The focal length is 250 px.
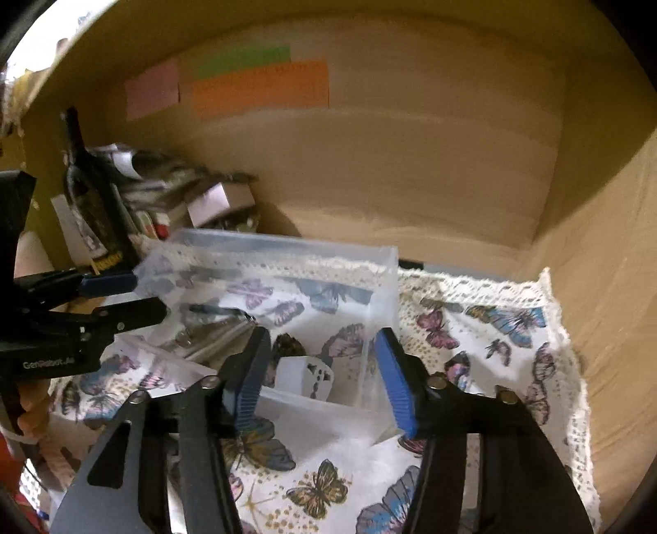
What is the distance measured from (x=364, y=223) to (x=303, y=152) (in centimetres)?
13.0

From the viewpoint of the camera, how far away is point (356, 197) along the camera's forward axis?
13.04 inches

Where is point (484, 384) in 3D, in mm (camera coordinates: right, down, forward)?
(153, 106, 186)

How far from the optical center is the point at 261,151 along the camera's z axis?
12.59 inches

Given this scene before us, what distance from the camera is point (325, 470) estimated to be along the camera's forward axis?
0.474 ft

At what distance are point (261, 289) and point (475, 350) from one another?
0.825 ft

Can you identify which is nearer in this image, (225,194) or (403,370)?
(403,370)

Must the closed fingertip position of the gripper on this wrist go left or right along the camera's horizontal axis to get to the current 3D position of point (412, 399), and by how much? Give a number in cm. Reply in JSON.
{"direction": "right", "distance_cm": 2.7}

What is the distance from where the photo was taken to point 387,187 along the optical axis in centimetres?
31.1

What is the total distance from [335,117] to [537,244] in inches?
13.00

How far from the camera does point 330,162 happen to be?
310 millimetres

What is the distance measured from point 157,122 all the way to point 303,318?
406mm

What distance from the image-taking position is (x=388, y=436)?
162mm

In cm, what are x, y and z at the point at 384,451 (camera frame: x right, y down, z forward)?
(4.8, 13.6, 15.3)

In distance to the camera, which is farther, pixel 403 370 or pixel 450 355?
pixel 450 355

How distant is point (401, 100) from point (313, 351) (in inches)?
11.57

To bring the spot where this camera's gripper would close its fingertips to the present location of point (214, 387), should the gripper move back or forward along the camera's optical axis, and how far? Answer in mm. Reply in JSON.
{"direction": "back", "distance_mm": 59}

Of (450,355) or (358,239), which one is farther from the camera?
(358,239)

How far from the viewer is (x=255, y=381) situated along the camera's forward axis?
0.086 m

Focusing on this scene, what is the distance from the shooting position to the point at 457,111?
8.75 inches

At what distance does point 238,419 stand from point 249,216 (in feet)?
1.043

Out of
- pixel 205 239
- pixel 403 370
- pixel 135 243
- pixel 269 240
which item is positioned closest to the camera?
pixel 403 370

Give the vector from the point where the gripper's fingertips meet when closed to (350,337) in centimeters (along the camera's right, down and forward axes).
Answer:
(2.7, 2.8, 11.5)

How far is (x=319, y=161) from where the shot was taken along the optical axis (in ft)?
1.027

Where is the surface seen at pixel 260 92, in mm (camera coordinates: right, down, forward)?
(-81, -237, 264)

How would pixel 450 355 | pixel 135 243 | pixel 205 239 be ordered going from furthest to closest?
pixel 135 243
pixel 205 239
pixel 450 355

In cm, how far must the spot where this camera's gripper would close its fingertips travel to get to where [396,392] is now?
5.4
